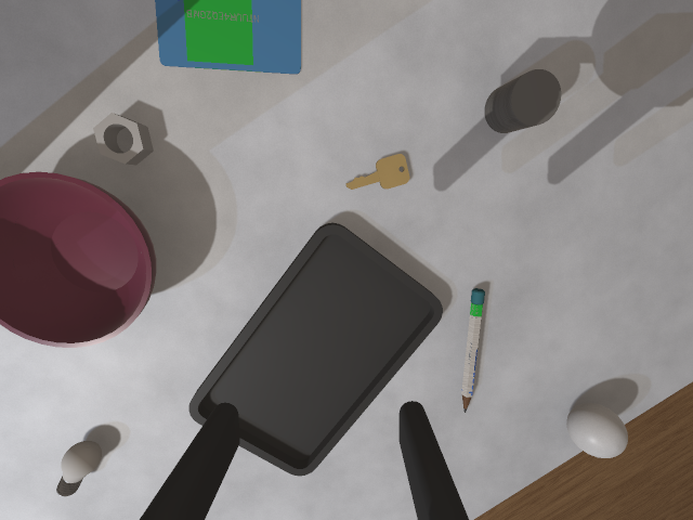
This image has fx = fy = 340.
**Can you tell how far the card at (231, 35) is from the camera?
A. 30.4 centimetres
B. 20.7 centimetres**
B. 20.7 centimetres

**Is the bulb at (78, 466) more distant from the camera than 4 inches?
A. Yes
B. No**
A. Yes

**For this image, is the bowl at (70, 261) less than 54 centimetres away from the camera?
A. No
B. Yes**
B. Yes

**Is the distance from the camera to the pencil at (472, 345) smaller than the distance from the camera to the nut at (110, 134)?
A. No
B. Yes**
A. No

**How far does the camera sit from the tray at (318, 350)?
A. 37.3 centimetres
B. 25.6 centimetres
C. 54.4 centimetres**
B. 25.6 centimetres

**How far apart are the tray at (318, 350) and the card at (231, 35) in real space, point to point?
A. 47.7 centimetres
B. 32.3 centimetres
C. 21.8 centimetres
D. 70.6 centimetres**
C. 21.8 centimetres

